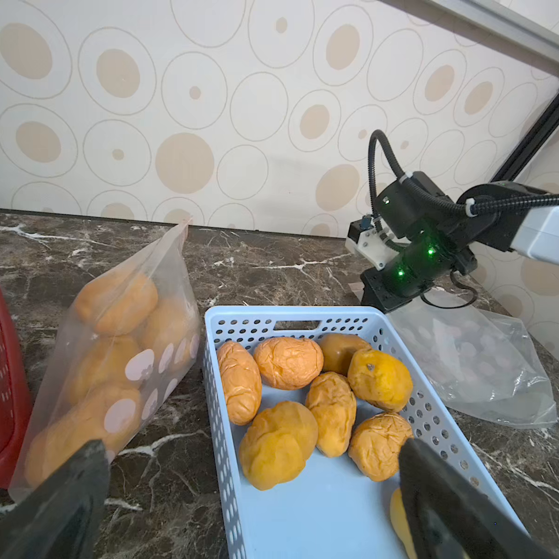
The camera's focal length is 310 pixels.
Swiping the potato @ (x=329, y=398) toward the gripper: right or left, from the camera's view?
left
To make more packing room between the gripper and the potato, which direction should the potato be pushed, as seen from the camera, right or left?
right
